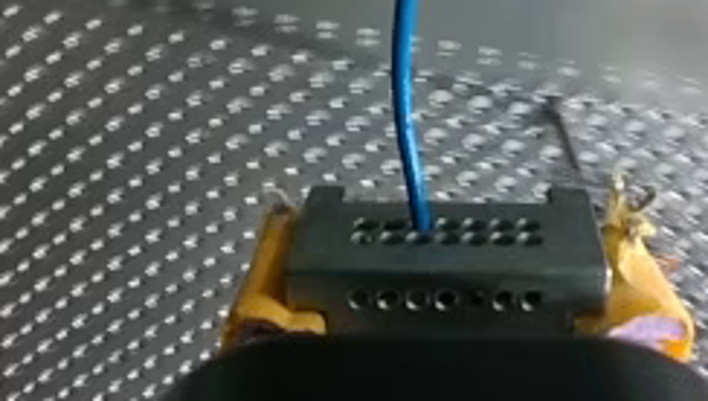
how far away is the spot at pixel (358, 187) from the camera in this shot
[mm] No need to be exact. Answer: 458mm
how far away is the spot at pixel (18, 42) from the camera in this shot
[mm] No need to be exact. Answer: 447mm
how far away is the spot at pixel (18, 97) from the camera in this shot
[mm] No need to be exact. Answer: 459mm
how far away is the spot at pixel (233, 187) from the camera in this shot
[mm] No need to be exact. Answer: 465mm
how far away is the spot at pixel (132, 178) from the camera in this shot
[mm] No need to be exact. Answer: 470mm
